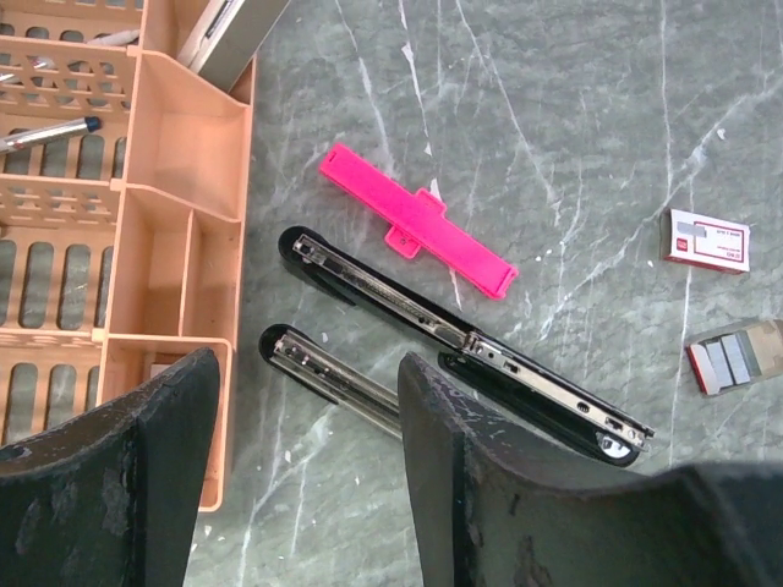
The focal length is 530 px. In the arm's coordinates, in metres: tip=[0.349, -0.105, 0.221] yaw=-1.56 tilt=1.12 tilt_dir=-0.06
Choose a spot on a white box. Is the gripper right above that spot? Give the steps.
White box: pixel (702, 241)
Going straight down, the gripper lands at: (275, 394)
Gap right in the picture ≈ 0.324 m
Gap up in the picture ≈ 0.121 m
Picture right, in the arm's axes = (cos(yaw), sin(yaw)) = (cos(-1.56), sin(-1.56)) = (0.011, -1.000)
Picture up, in the arm's axes = (-sin(yaw), cos(yaw)) = (1.000, 0.011)
Move = gap right * picture right + gap up * picture up = 0.324 * (0.011, -1.000) + 0.121 * (1.000, 0.011) = (0.125, -0.323) m
New position = tip + move = (0.349, -0.105) + (0.125, -0.323) = (0.474, -0.428) m
Length of the move = sqrt(0.125^2 + (-0.323)^2) = 0.346 m
Lined up (within 0.02 m)? 0.346 >= 0.02, so no
